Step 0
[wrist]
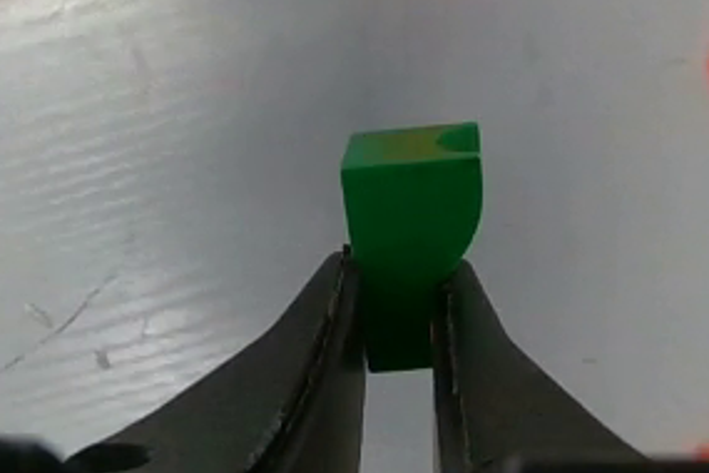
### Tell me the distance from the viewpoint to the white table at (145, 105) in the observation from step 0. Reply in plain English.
Close to 19.6 cm.

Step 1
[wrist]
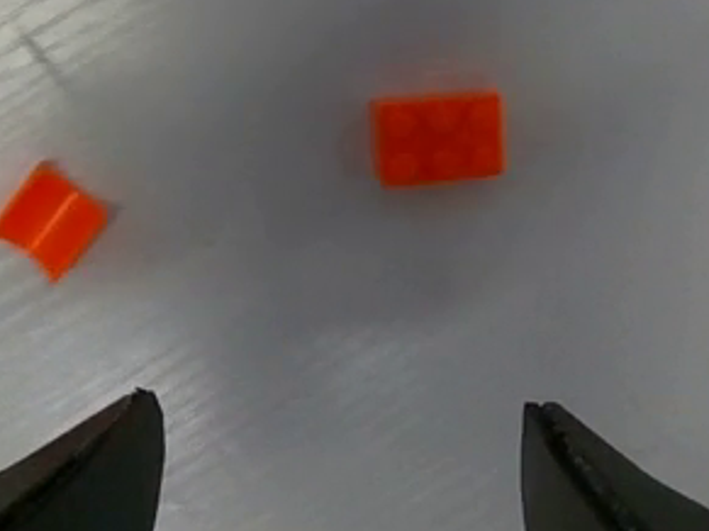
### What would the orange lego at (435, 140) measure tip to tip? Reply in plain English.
My estimate is 2.6 cm.

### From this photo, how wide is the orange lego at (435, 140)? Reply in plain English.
I'd say 1.7 cm.

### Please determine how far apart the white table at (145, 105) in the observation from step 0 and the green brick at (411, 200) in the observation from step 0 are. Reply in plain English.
My estimate is 8.7 cm.

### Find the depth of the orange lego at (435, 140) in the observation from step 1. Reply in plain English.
The camera is 18.3 cm from the orange lego at (435, 140) in the observation from step 1.

